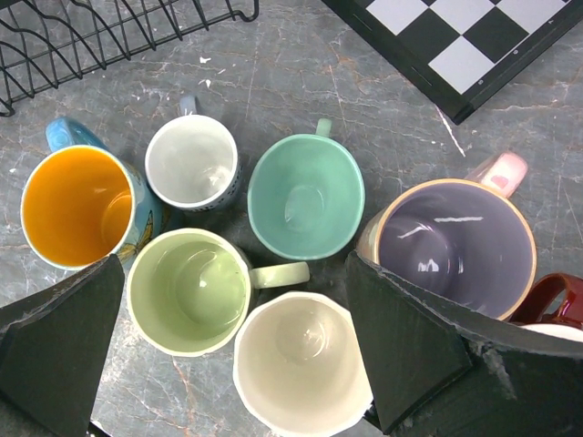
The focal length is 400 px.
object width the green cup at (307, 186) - 0.090 m.
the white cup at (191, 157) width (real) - 0.069 m.
